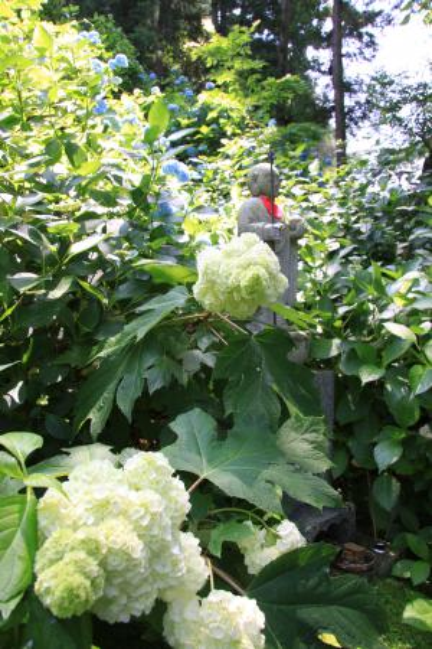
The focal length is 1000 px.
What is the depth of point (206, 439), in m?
1.376
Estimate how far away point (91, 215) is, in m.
1.838
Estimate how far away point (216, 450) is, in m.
1.353
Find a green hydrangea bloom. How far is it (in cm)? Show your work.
Location: (239, 277)
Opposite edges: (193, 289), (280, 267)
Apparent size = sqrt((280 - 193)**2 + (289 - 267)**2) = 90 px
True size ~ 13.3 cm
Depth = focal length * true size / apparent size = 1000 * 13.3 / 90 = 147.8 cm
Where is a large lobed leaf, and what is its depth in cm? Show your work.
Location: (242, 463)
Opposite edges: (170, 426), (339, 504)
Apparent size = sqrt((339 - 170)**2 + (504 - 426)**2) = 186 px
True size ~ 24.8 cm
Depth = focal length * true size / apparent size = 1000 * 24.8 / 186 = 133.3 cm
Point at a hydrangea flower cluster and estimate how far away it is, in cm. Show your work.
Location: (117, 540)
Opposite edges: (43, 603), (182, 483)
Apparent size = sqrt((182 - 43)**2 + (603 - 483)**2) = 184 px
True size ~ 20.1 cm
Depth = focal length * true size / apparent size = 1000 * 20.1 / 184 = 109.2 cm
